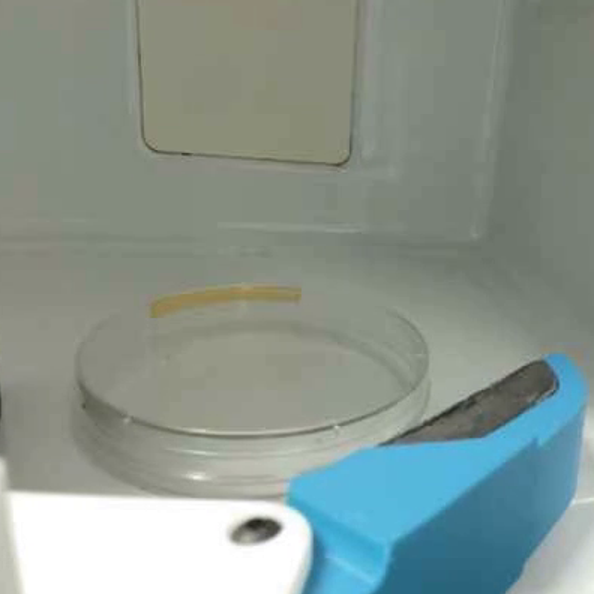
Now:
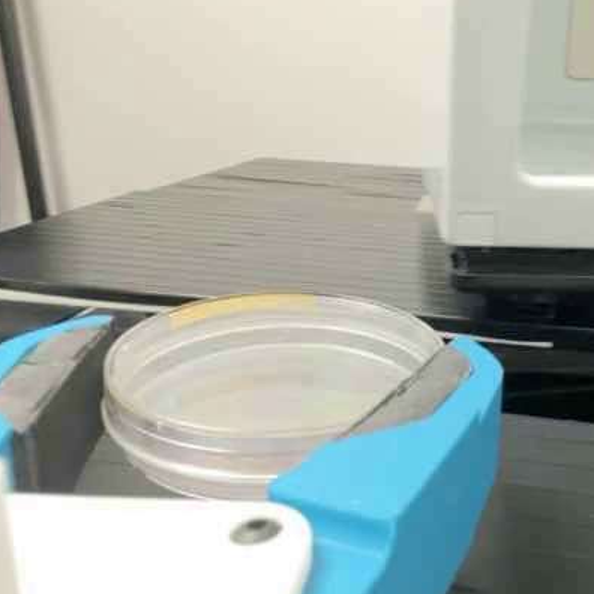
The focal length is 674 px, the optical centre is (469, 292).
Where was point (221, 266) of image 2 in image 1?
out of view
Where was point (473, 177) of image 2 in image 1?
out of view
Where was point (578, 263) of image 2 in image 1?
out of view
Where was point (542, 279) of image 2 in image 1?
out of view
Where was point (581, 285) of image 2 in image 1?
out of view
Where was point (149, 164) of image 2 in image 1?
out of view
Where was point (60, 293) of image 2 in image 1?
out of view
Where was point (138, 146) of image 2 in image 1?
out of view
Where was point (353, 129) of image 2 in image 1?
out of view
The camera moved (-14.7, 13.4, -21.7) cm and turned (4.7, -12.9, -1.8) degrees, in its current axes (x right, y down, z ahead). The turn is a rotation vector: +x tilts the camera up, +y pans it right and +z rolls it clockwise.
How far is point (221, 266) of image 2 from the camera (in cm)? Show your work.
Match in image 1: out of view, so can't triangulate
Depth ≈ 43.1 cm
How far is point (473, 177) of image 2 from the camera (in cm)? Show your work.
Match in image 1: out of view, so can't triangulate
Depth ≈ 33.1 cm
